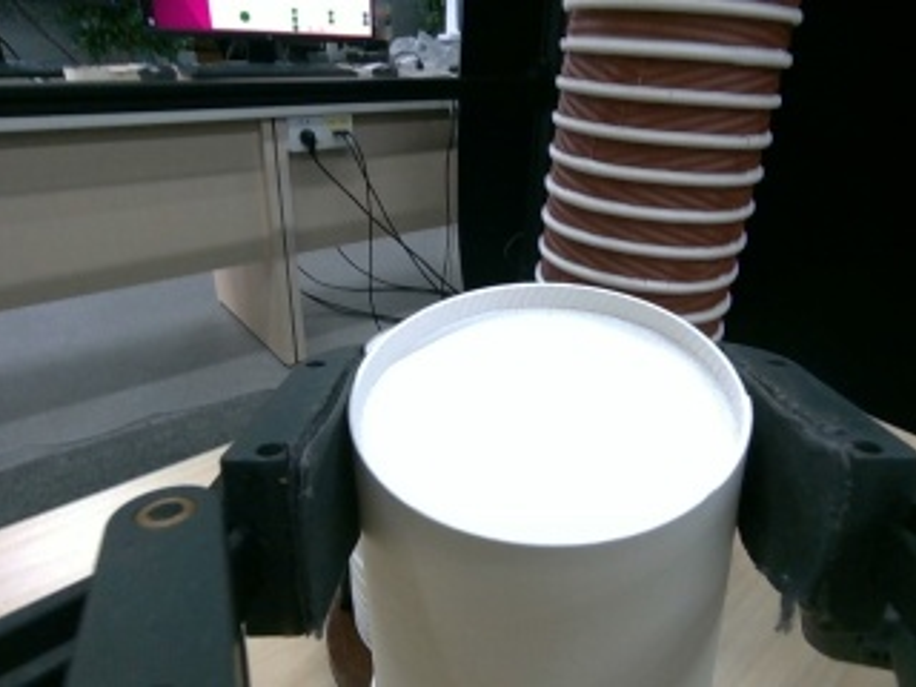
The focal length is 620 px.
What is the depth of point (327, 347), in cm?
180.6
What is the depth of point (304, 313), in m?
1.992
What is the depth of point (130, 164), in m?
1.307
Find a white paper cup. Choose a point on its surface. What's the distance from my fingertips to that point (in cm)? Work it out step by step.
Where the fingertips would meet: pixel (544, 385), depth: about 11.4 cm
White paper cup: pixel (548, 493), depth: about 7.8 cm
Ahead = object depth - fingertip depth = 7.8 - 11.4 = -3.6 cm
Right of the fingertips: about -0.3 cm
Down from the fingertips: about 1.1 cm
Straight-line distance = sqrt(ahead^2 + right^2 + down^2) = sqrt((-3.6)^2 + (-0.3)^2 + 1.1^2) = 3.8 cm
